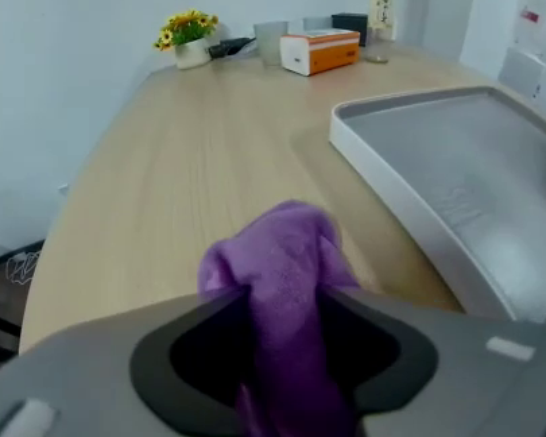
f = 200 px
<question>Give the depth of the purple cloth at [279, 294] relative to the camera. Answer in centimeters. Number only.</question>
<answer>8.6</answer>
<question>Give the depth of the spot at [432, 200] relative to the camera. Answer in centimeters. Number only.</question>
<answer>13.2</answer>
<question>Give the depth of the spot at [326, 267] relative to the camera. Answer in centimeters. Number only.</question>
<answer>10.6</answer>
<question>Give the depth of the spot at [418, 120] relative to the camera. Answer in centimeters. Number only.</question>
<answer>18.7</answer>
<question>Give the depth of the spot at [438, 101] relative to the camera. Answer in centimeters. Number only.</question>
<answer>20.9</answer>
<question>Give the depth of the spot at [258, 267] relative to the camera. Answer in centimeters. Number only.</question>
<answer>9.6</answer>
